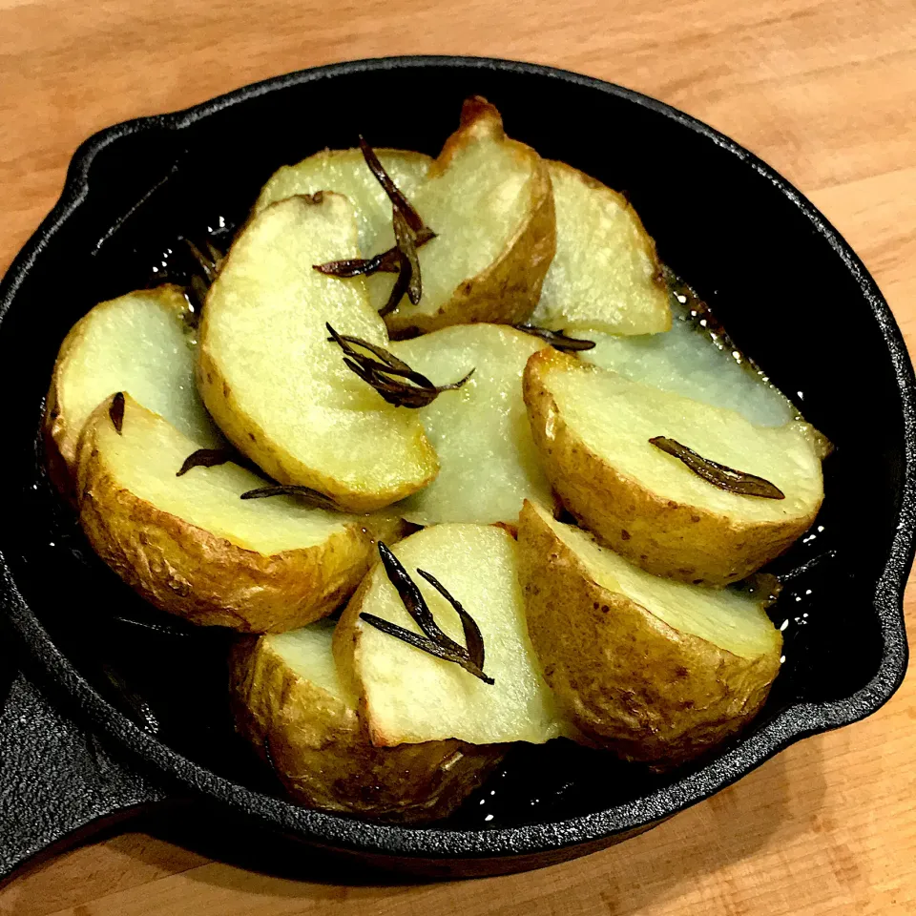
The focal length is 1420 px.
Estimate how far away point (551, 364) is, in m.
0.270
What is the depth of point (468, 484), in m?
0.278
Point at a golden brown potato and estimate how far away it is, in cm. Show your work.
Pixel: (213, 530)
Opposite edges: (78, 470), (350, 591)
Apparent span = √((350 - 78)² + (591 - 470)²) = 298 px
Actual span ≈ 5.2 cm
Distance from the camera = focal length × actual span / apparent span = 1420 × 5.2 / 298 = 24.8 cm
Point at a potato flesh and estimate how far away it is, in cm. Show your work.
Pixel: (304, 360)
Opposite edges: (259, 217), (376, 503)
Apparent span = √((376 - 259)² + (503 - 217)²) = 309 px
Actual span ≈ 5.9 cm
Distance from the camera = focal length × actual span / apparent span = 1420 × 5.9 / 309 = 27.1 cm
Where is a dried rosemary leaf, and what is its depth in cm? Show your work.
Pixel: (389, 373)
Opposite edges: (324, 325), (437, 396)
Apparent span = √((437 - 324)² + (396 - 325)²) = 133 px
Actual span ≈ 2.5 cm
Distance from the camera = focal length × actual span / apparent span = 1420 × 2.5 / 133 = 26.7 cm
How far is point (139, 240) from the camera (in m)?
0.319
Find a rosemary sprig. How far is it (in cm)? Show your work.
Pixel: (403, 242)
Opposite edges: (361, 135), (391, 311)
Apparent span = √((391 - 361)² + (311 - 135)²) = 179 px
Actual span ≈ 3.6 cm
Distance from the camera = focal length × actual span / apparent span = 1420 × 3.6 / 179 = 28.6 cm
